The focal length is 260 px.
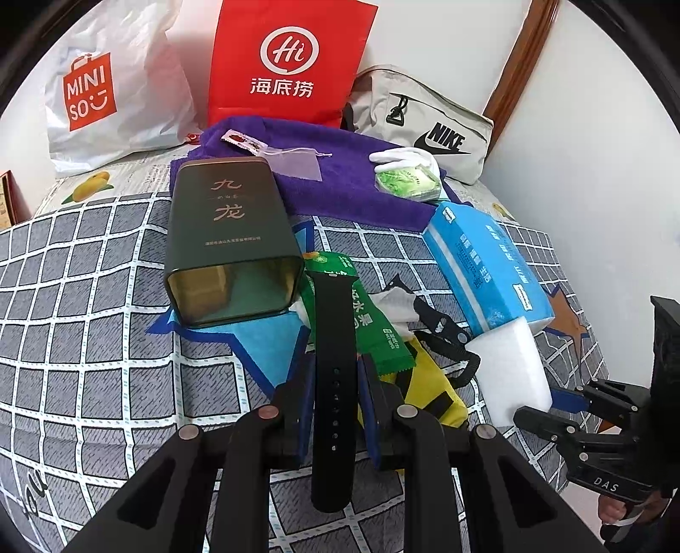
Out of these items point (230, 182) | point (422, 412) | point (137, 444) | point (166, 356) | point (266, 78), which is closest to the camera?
point (422, 412)

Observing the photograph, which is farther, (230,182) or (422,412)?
(230,182)

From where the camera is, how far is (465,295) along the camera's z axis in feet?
0.761

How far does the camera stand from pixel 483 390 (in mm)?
180

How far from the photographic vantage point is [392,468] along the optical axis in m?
0.067

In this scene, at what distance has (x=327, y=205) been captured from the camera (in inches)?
9.73

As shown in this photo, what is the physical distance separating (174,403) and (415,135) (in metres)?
0.500

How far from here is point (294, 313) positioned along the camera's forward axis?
7.35 inches

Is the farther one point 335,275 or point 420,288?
point 420,288

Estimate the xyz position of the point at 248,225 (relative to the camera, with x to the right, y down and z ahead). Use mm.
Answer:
(-50, -40, 140)

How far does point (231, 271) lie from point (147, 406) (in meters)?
0.097

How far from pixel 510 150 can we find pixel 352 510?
85.1 cm

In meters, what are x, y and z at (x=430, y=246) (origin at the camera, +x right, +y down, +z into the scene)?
(0.108, -0.056, 0.279)

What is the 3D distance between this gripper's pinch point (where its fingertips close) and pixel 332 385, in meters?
0.018

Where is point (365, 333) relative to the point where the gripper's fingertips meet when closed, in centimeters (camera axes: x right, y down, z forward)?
(1.8, -1.2, 2.4)

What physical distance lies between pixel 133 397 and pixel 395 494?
172 mm

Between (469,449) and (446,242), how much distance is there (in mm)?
227

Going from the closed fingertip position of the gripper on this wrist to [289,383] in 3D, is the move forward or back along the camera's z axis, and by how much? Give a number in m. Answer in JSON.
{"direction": "back", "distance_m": 0.035}

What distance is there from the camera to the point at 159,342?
14.1 cm

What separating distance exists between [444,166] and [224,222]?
18.45 inches

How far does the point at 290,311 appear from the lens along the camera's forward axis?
17.9 cm

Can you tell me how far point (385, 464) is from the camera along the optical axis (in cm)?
6.6

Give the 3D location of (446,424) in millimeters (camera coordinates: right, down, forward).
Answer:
(67, 77, 134)

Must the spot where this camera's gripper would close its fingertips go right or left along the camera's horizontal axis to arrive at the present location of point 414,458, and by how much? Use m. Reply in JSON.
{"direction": "right", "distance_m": 0.022}

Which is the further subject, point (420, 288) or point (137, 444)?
point (420, 288)

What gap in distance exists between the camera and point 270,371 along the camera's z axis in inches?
6.15

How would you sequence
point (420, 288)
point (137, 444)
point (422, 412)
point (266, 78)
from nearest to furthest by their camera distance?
point (422, 412) < point (137, 444) < point (420, 288) < point (266, 78)
